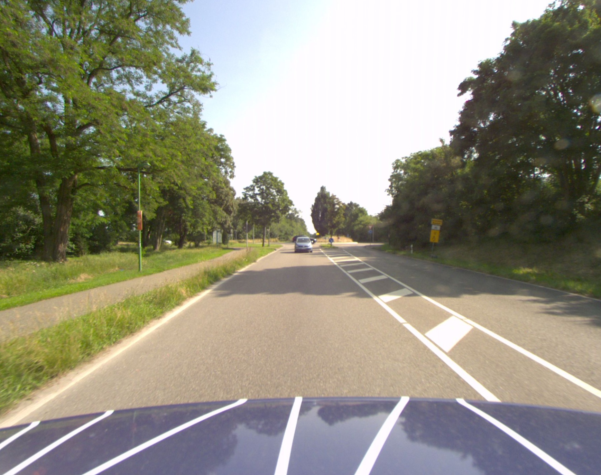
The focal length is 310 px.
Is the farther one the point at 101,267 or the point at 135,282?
the point at 101,267

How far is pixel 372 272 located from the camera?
14.4m

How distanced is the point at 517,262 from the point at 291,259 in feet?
45.1

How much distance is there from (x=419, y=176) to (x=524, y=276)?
24.8 m

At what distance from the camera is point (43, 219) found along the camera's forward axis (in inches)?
835

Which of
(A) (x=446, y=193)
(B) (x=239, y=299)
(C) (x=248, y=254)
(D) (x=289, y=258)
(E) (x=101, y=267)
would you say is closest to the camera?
(B) (x=239, y=299)

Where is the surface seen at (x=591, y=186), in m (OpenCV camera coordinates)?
(15.75, -2.77, 17.09)

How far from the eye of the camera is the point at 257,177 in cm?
4155

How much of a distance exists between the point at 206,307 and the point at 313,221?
60506 mm

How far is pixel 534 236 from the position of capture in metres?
17.8

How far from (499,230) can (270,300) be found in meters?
20.6

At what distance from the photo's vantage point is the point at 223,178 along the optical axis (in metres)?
33.0

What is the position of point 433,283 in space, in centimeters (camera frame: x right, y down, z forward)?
(462, 162, 1092)

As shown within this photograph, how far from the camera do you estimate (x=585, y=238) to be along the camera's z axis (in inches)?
592

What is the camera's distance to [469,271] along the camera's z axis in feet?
49.9

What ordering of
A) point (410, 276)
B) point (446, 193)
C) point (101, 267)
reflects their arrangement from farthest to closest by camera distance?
point (446, 193) > point (101, 267) > point (410, 276)

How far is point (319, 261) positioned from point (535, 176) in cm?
1723

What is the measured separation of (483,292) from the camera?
31.0 ft

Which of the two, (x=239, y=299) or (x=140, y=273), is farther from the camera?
(x=140, y=273)

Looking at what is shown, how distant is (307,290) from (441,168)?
24.0 metres

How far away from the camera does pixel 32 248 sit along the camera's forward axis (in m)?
22.0

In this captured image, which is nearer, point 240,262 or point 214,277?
point 214,277

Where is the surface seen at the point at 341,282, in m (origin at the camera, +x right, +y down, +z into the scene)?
(1.46, 1.62, 11.16)
